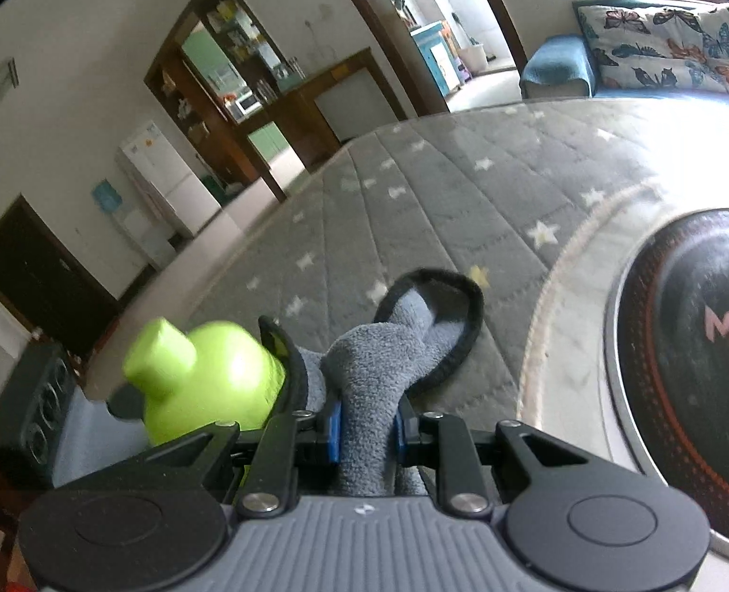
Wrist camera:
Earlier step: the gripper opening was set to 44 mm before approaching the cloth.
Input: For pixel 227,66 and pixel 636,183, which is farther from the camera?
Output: Pixel 227,66 is further.
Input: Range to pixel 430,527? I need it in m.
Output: About 0.049 meters from the camera.
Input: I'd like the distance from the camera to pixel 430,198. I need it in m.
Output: Around 0.325 meters.
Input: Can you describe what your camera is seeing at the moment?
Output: My black gripper is at a table with a grey star-patterned quilted cover, with a grey cloth between its fingers, a bright green rounded object and a dark round item nearby, and a home interior behind.
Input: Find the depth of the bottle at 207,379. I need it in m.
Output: It's roughly 0.121 meters from the lens.
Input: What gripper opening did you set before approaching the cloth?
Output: 44 mm
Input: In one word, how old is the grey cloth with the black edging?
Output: Unknown
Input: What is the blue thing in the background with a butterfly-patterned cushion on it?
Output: It is a blue upholstered seat, such as a sofa or armchair.
